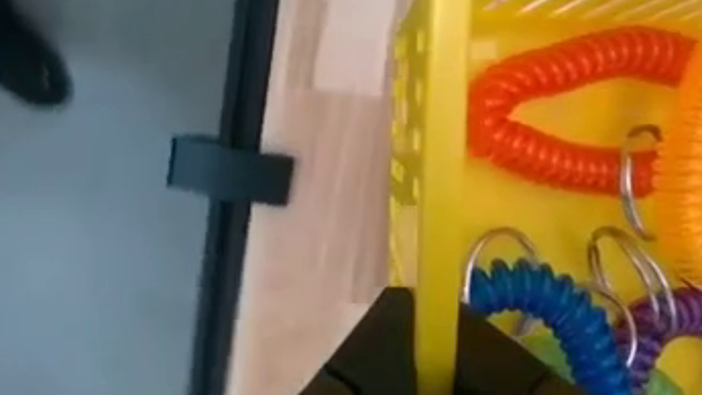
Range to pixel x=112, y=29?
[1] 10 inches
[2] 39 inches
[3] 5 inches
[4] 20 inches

[2] 39 inches

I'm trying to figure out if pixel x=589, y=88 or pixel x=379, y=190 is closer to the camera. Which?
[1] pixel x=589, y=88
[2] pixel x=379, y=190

[1] pixel x=589, y=88

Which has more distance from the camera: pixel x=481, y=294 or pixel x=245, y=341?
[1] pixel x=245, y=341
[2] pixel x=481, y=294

[1] pixel x=245, y=341

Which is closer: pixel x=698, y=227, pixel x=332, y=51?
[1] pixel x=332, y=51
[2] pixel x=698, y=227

[2] pixel x=698, y=227

